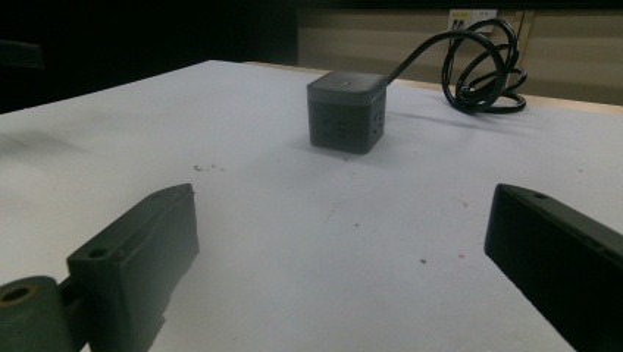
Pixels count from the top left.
Input: I'm curious how wide the dark cube-shaped power strip at x=347, y=94 is. (Unit: centimetres) Leave out the unit.
Output: 6.8
